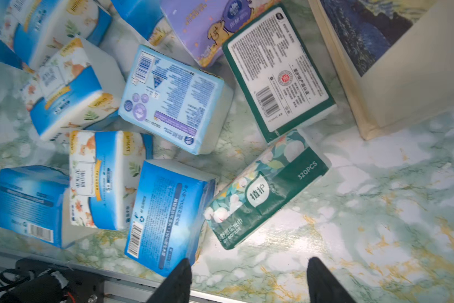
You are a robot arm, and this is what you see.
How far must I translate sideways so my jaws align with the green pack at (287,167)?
4.2 cm right
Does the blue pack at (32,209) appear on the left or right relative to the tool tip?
Left
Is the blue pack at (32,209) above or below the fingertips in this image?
Above
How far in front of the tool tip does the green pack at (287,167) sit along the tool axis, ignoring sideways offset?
10.7 cm
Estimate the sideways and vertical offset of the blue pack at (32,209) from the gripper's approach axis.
31.8 cm left, 9.3 cm down
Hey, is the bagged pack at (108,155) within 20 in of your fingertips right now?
Yep
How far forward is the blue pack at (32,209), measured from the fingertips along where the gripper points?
15.2 cm
